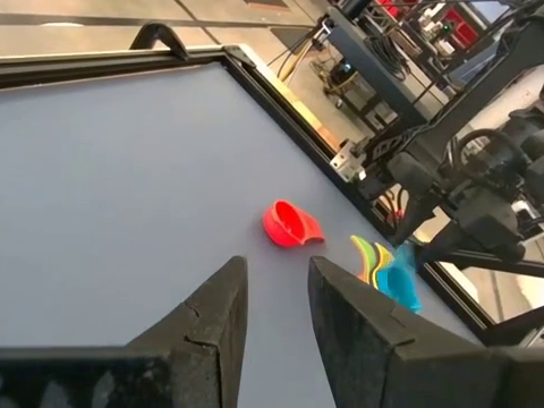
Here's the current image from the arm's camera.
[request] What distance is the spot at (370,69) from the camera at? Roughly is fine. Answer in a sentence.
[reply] From the viewpoint of this photo, the spot at (370,69) is 39 inches away.
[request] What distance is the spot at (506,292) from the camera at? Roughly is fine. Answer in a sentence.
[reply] From the viewpoint of this photo, the spot at (506,292) is 142 inches away.
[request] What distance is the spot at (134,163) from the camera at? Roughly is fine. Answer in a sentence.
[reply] From the viewpoint of this photo, the spot at (134,163) is 16 inches away.
